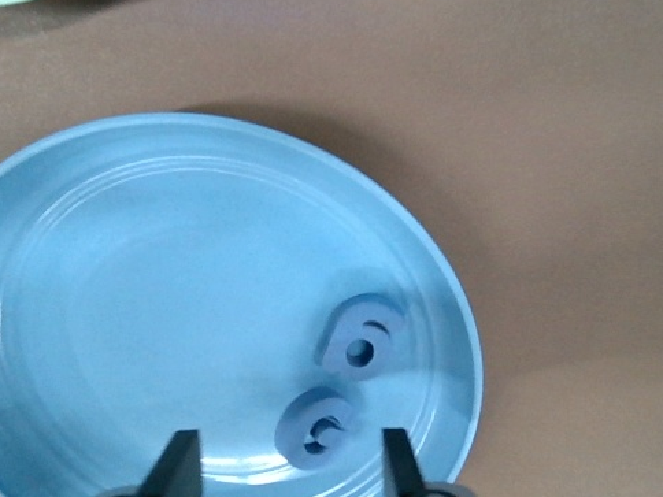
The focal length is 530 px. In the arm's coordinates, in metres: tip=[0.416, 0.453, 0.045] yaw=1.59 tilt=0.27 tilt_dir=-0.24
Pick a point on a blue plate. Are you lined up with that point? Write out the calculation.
Blue plate: pixel (91, 326)
Spot straight below the gripper: (305, 367)
Gap right in the image ~ -0.083 m
Gap up in the image ~ 0.017 m
Image right, in the arm's axes = (cos(yaw), sin(yaw)) = (cos(1.59), sin(1.59)) = (-0.019, 1.000)
Image up, in the arm's axes = (-sin(yaw), cos(yaw)) = (-1.000, -0.019)
Move = gap right * image right + gap up * image up = -0.083 * (-0.019, 1.000) + 0.017 * (-1.000, -0.019) = (-0.015, -0.083) m
New position = tip + move = (0.416, 0.453) + (-0.015, -0.083) = (0.401, 0.370) m
Distance to move = sqrt((-0.015)**2 + (-0.083)**2) = 0.084 m
Lined up (within 0.02 m)? 0.084 >= 0.02, so no
